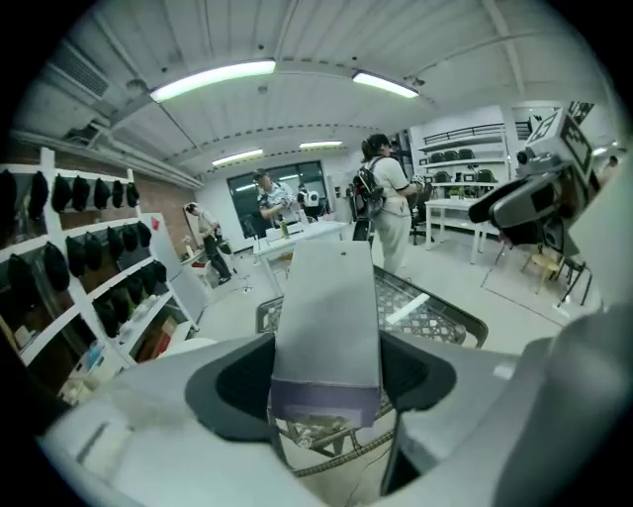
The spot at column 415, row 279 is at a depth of 5.2 feet.
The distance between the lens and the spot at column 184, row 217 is 9.3 feet.
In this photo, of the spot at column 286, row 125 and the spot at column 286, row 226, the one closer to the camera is the spot at column 286, row 226.
